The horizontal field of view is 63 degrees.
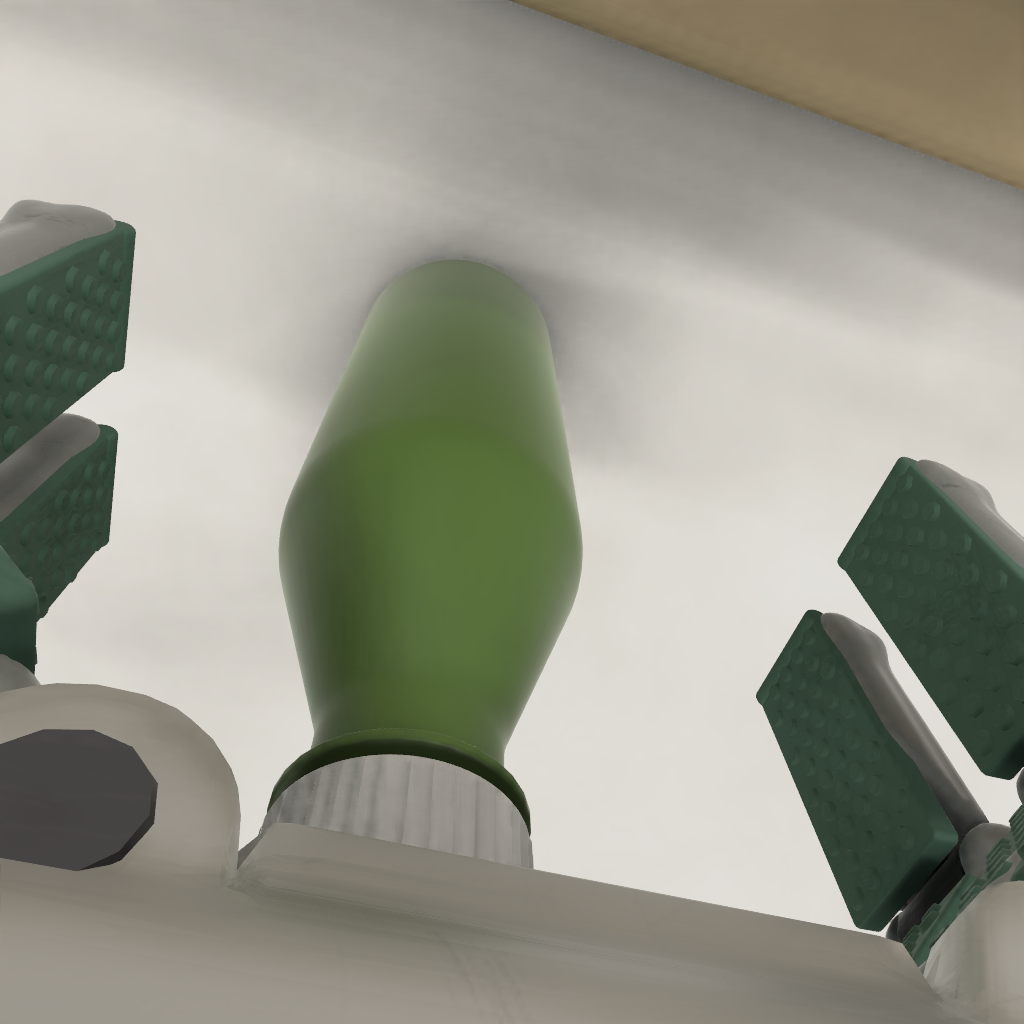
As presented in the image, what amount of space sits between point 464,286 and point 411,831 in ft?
0.47

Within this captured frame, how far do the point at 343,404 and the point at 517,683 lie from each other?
65mm

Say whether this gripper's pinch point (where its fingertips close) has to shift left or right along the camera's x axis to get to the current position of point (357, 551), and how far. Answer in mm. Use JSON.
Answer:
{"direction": "left", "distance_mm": 19}

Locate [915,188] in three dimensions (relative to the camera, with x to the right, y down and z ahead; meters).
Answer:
(0.104, -0.083, 0.214)

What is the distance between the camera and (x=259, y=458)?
9.87 inches

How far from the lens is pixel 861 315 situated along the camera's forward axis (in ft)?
0.76

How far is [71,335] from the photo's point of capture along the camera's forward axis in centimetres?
9.8

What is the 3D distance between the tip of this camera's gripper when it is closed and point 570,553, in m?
0.01

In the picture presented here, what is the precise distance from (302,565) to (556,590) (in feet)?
0.12

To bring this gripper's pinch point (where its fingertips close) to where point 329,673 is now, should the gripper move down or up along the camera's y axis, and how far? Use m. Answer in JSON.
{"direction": "down", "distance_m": 0.023}

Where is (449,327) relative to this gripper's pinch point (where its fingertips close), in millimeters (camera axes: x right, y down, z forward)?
(-10, -35, 40)

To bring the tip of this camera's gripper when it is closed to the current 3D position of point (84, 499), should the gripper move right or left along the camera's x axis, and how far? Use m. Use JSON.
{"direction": "left", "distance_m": 0.057}

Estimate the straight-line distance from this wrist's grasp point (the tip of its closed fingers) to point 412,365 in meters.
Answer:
0.04

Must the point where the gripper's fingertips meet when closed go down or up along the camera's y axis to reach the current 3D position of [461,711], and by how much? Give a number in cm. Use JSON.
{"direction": "down", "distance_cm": 2.6}

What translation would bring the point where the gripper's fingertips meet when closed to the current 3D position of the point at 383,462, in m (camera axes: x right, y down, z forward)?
(-0.017, -0.005, -0.005)

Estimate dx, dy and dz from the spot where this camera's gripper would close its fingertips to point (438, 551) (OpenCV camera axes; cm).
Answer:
(-0.7, 0.8, -1.6)

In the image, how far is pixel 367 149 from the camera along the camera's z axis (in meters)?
0.21

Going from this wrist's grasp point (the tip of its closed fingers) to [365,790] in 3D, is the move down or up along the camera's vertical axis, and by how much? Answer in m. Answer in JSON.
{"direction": "down", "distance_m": 0.030}

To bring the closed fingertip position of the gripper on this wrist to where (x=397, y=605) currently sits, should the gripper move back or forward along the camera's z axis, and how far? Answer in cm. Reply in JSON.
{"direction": "back", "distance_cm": 2.2}

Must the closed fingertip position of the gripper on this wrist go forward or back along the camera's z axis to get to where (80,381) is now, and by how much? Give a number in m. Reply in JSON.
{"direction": "back", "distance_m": 0.026}
